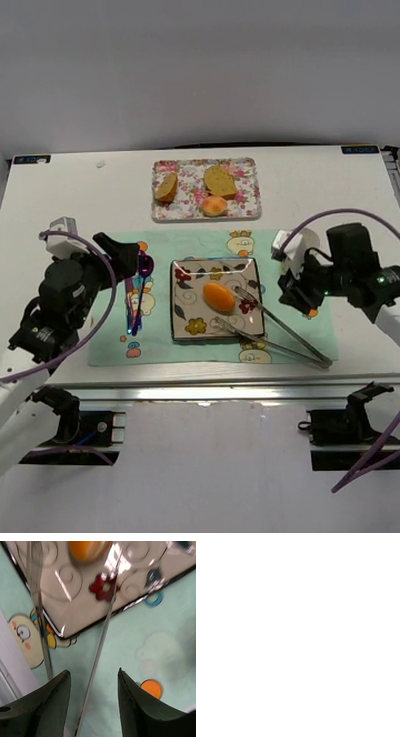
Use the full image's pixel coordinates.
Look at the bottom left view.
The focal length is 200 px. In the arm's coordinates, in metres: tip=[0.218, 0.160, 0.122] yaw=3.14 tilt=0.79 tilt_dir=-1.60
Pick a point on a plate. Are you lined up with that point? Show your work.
Plate: pixel (77, 592)
Going straight down, the gripper lands at: (95, 657)
Error right in the image ~ -0.022 m
Error up in the image ~ 0.081 m
Image right, in the arm's axes = (cos(yaw), sin(yaw)) = (cos(3.14), sin(3.14)) = (-1.000, 0.002)
Image up, in the arm's axes = (-sin(yaw), cos(yaw)) = (-0.002, -1.000)
Move = error right * image right + error up * image up = -0.022 * (-1.000, 0.002) + 0.081 * (-0.002, -1.000) = (0.022, -0.081) m
Goal = tip + move = (0.218, 0.160) + (0.022, -0.081) = (0.240, 0.079) m
Length of the move = sqrt(0.022**2 + (-0.081)**2) = 0.084 m
Lined up (within 0.02 m)? 0.084 >= 0.02, so no
